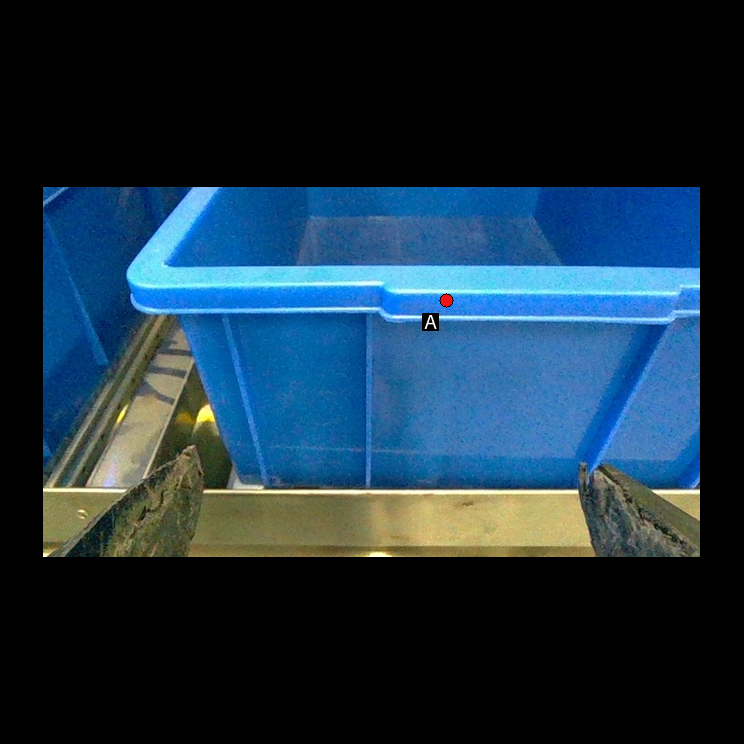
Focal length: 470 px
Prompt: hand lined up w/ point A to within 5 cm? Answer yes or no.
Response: yes

